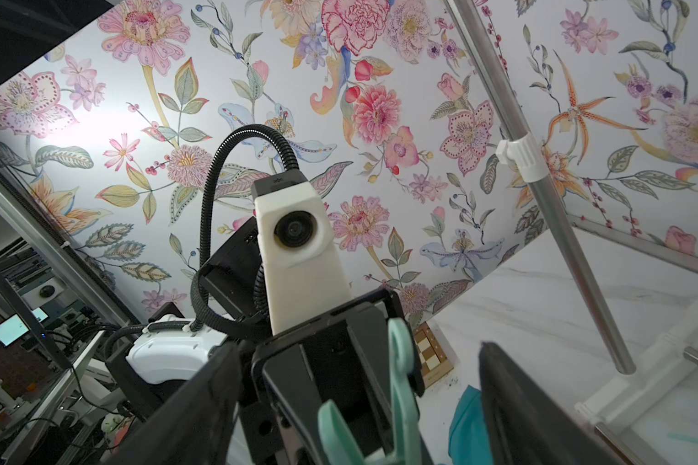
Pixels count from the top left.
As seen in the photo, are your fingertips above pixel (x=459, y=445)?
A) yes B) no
A
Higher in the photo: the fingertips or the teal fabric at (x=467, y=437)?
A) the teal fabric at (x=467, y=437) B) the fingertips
B
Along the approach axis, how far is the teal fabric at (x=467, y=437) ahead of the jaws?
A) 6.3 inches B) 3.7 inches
A
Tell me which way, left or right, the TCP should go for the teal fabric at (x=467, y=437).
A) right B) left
A
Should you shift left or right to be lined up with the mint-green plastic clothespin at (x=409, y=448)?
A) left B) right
B
